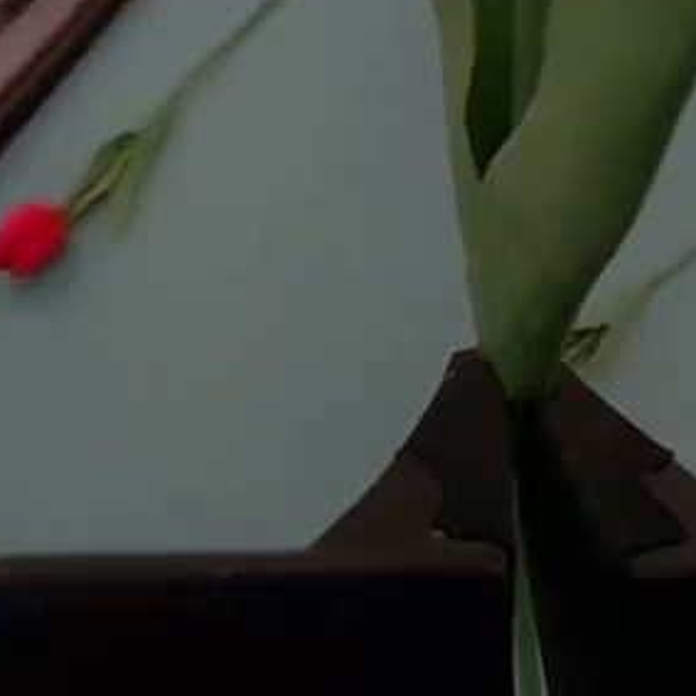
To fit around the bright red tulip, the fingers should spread 2 inches.
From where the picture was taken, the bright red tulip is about 17 inches away.
